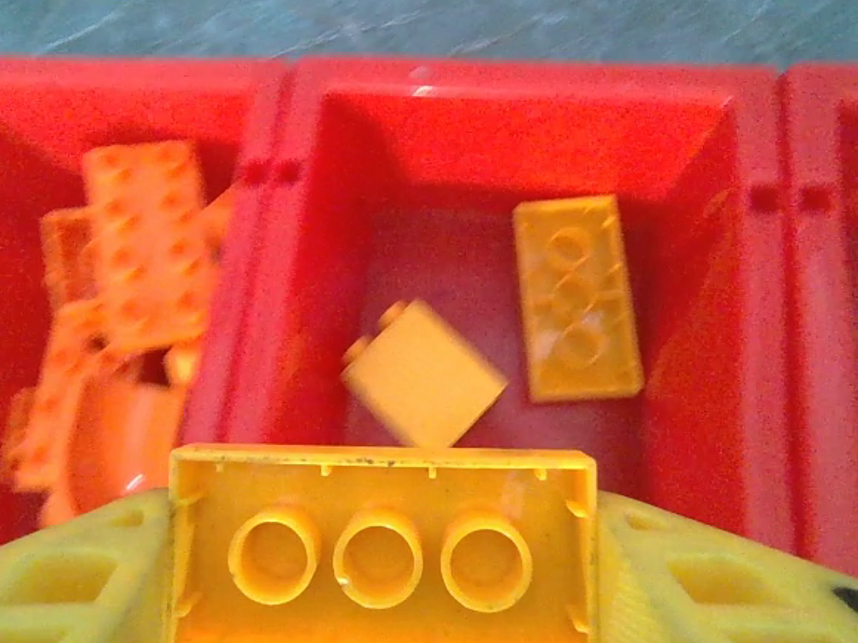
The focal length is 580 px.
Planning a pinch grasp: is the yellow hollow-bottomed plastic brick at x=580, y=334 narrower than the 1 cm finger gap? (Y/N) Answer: N
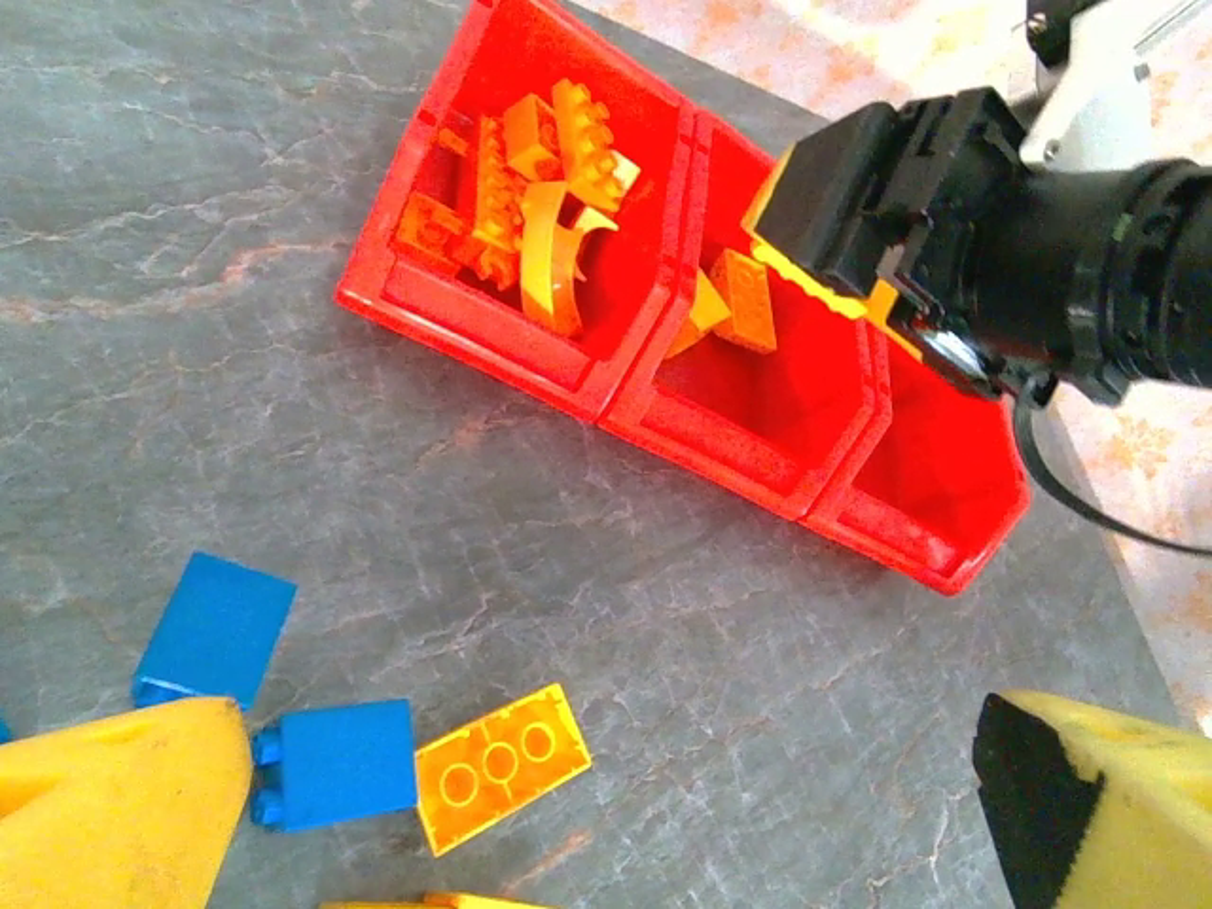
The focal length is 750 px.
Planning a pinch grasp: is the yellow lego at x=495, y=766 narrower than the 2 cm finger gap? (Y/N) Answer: N
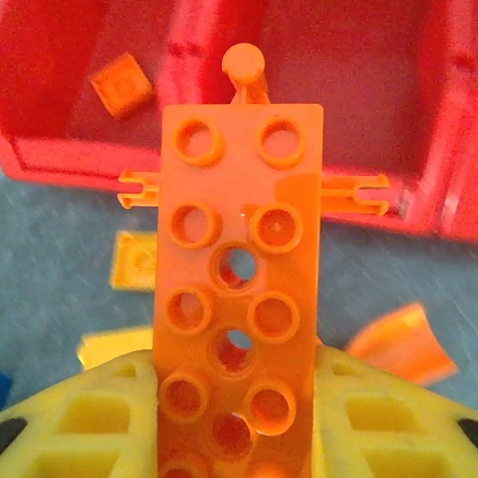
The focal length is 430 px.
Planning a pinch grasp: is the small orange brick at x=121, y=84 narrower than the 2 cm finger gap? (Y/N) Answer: N
